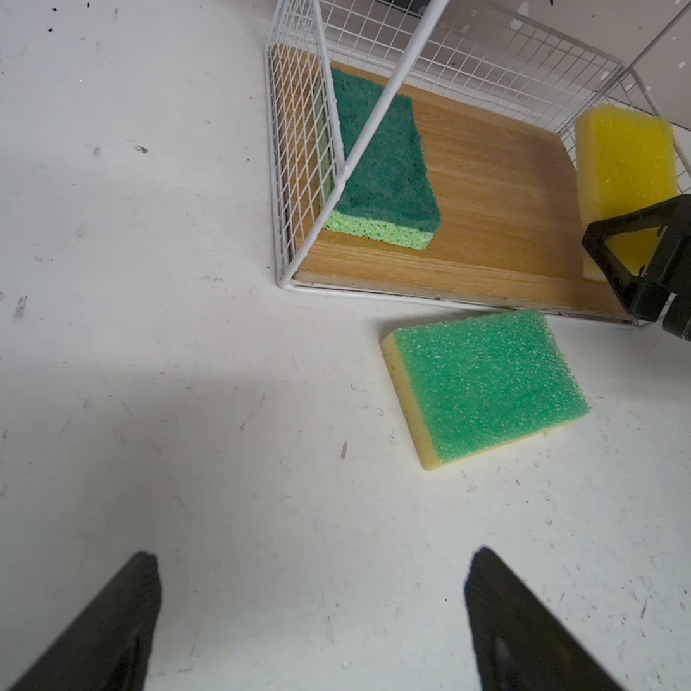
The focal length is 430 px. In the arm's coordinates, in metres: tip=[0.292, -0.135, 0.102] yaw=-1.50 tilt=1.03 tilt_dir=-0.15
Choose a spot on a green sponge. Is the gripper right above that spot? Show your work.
Green sponge: at (484, 382)
Where the gripper would land: (223, 580)
Gap right in the picture: about 0.132 m
Gap up in the picture: about 0.089 m
Picture right, in the arm's axes = (cos(yaw), sin(yaw)) = (cos(-1.50), sin(-1.50)) = (0.071, -0.997)
Picture up, in the arm's axes = (-sin(yaw), cos(yaw)) = (0.997, 0.071)
Move = gap right * picture right + gap up * picture up = 0.132 * (0.071, -0.997) + 0.089 * (0.997, 0.071) = (0.098, -0.125) m
Target = tip + move = (0.292, -0.135) + (0.098, -0.125) = (0.390, -0.260) m
Length of the move = sqrt(0.098^2 + (-0.125)^2) = 0.159 m
Lined up (within 0.02 m)? 0.159 >= 0.02, so no
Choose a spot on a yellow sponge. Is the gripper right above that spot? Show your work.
Yellow sponge: at (623, 139)
Where the gripper would land: (223, 580)
Gap right in the picture: about 0.239 m
Gap up in the picture: about 0.251 m
Picture right, in the arm's axes = (cos(yaw), sin(yaw)) = (cos(-1.50), sin(-1.50)) = (0.071, -0.997)
Picture up, in the arm's axes = (-sin(yaw), cos(yaw)) = (0.997, 0.071)
Move = gap right * picture right + gap up * picture up = 0.239 * (0.071, -0.997) + 0.251 * (0.997, 0.071) = (0.267, -0.220) m
Target = tip + move = (0.292, -0.135) + (0.267, -0.220) = (0.559, -0.355) m
Length of the move = sqrt(0.267^2 + (-0.220)^2) = 0.346 m
Lined up (within 0.02 m)? 0.346 >= 0.02, so no
